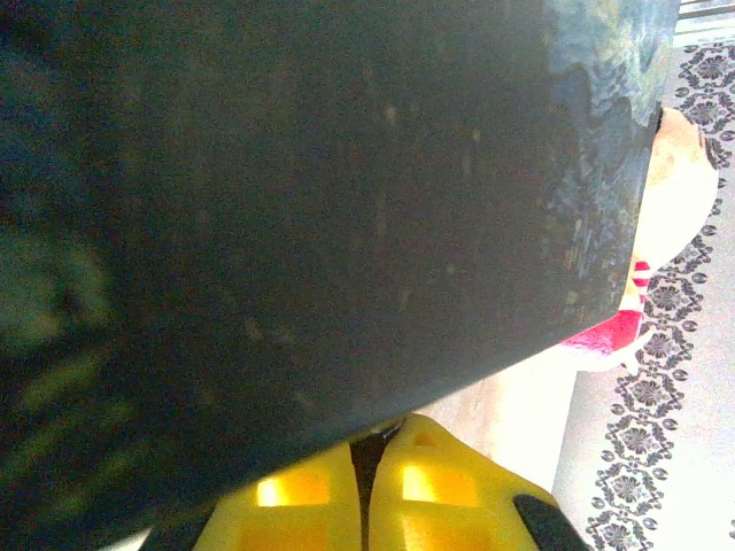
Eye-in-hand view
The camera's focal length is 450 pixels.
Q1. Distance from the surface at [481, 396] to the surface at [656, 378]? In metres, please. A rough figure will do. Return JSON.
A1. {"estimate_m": 0.40}

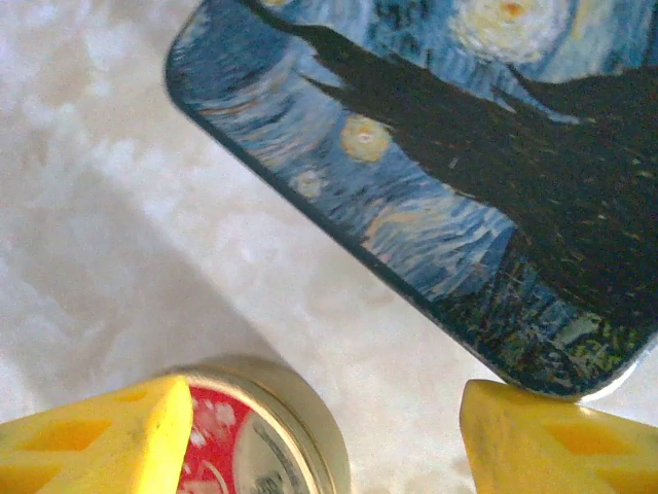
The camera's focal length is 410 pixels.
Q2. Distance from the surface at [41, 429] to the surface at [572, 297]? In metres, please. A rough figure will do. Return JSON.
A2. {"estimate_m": 0.09}

